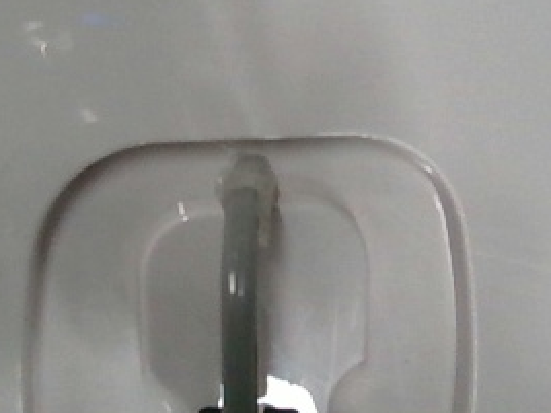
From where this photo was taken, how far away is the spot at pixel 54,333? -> 33cm or so.
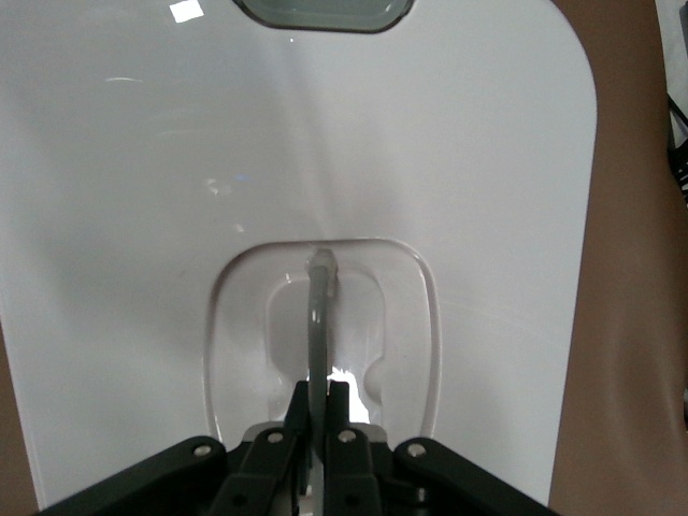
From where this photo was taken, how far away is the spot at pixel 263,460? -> 11cm or so.
